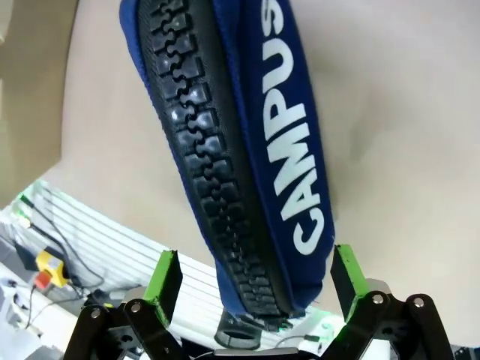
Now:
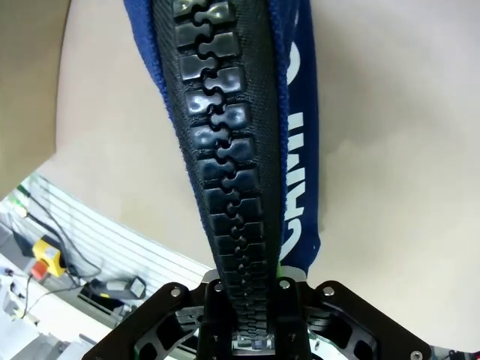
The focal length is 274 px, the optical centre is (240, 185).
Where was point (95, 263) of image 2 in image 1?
[98, 273]
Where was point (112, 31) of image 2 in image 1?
[114, 44]
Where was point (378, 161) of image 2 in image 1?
[364, 156]
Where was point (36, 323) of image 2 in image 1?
[39, 335]
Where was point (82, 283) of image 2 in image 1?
[85, 293]
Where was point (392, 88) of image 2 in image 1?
[372, 86]
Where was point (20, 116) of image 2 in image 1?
[28, 123]
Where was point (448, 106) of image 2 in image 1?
[427, 100]
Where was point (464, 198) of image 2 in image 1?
[452, 189]
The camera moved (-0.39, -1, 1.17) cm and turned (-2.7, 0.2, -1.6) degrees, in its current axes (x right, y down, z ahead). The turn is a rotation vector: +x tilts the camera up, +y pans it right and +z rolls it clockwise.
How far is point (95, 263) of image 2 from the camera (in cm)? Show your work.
Same point in image 1: (98, 273)
Lens distortion: too large to triangulate
Depth by eye ≈ 55.8 cm
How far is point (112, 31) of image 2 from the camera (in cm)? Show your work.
Same point in image 1: (114, 44)
Lens distortion: too large to triangulate
Depth by eye ≈ 14.0 cm
